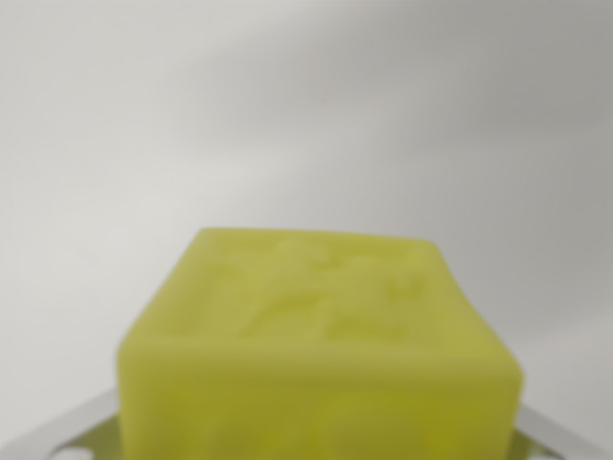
camera to pixel (x=50, y=219) distance pls
Give it in cm. Just the number.
=> 27.0
Please tell me the depth of pixel (x=463, y=180) as seen from the camera. Give it in cm. Just the number.
=> 26.0
At what distance from the camera does pixel (x=263, y=20) appear? Give it in cm. Just the number.
=> 23.7
Please tell me the depth of pixel (x=476, y=149) as seen from the camera. Give it in cm. Just the number.
=> 25.5
Camera distance of pixel (x=168, y=233)? Give it in cm. Just the number.
=> 27.1
How far away does pixel (x=281, y=70) sit from the point where this was shot? Give it in cm. Just the number.
=> 24.4
